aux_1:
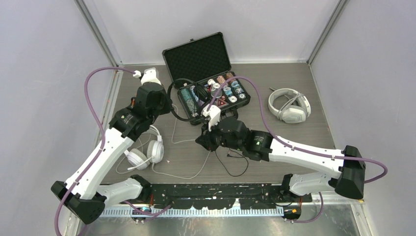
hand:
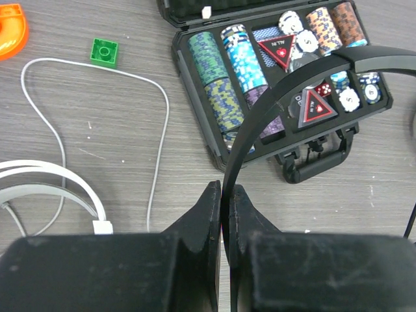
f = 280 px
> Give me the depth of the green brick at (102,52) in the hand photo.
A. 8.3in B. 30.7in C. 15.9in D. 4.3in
C.
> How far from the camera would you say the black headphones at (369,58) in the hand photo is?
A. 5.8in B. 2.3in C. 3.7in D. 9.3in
C.
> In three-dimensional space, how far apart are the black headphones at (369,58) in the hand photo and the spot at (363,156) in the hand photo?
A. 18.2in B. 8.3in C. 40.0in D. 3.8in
A.
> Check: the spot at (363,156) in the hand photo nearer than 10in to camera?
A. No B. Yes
A.
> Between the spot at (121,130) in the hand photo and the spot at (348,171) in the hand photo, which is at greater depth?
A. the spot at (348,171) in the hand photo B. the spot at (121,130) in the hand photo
A.
